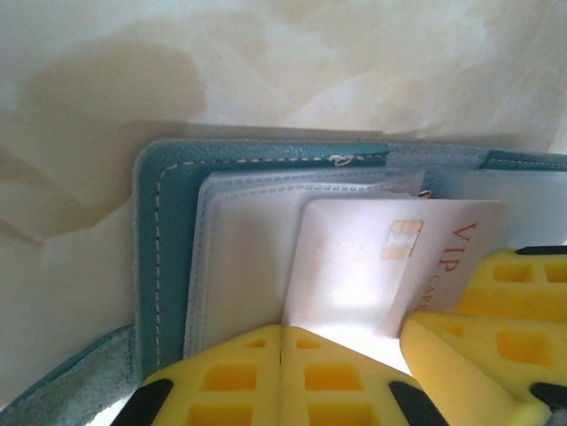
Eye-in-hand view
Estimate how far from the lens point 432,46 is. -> 0.078 m
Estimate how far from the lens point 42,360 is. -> 0.068 m
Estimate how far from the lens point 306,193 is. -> 0.074 m
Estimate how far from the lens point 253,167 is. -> 0.068 m
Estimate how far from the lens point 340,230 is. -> 0.079 m
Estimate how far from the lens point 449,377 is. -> 0.084 m
